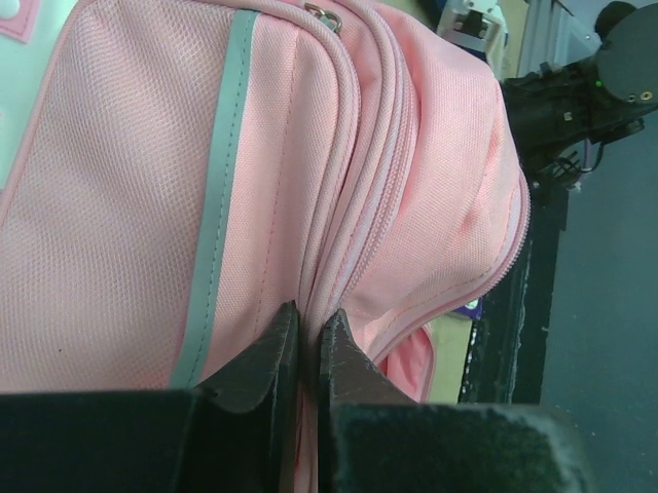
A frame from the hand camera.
For pixel (x=525, y=439) and pixel (x=184, y=212), which is farther from the camera?

Pixel (x=184, y=212)

What's the camera depth reading for pixel (x=397, y=202) in mm?

Roughly 127 millimetres

What distance separates pixel (x=110, y=209) from pixel (x=439, y=384) in mm?

Roughly 353 millimetres

How do pixel (x=439, y=384) and pixel (x=541, y=330) compare, which is closer to the camera?

Pixel (x=439, y=384)

